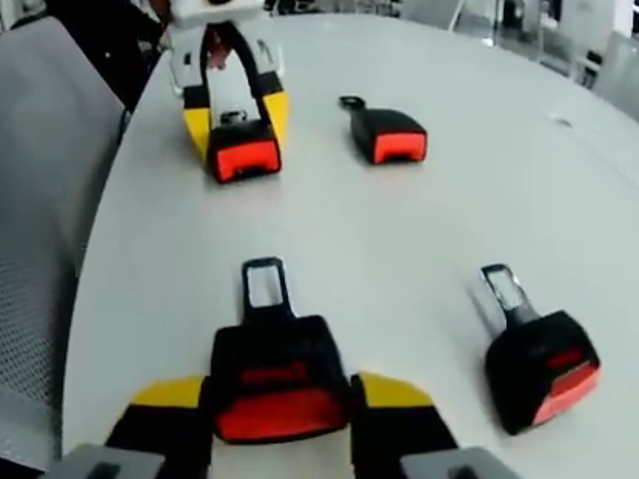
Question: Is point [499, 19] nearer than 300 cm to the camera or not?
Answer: no

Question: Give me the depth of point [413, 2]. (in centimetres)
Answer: 143.8

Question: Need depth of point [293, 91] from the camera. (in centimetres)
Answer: 39.6

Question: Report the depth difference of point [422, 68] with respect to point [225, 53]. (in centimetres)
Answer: 26.0

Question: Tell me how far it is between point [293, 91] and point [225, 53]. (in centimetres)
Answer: 14.1

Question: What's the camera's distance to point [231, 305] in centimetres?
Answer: 15.7

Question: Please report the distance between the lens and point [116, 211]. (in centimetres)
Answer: 21.2

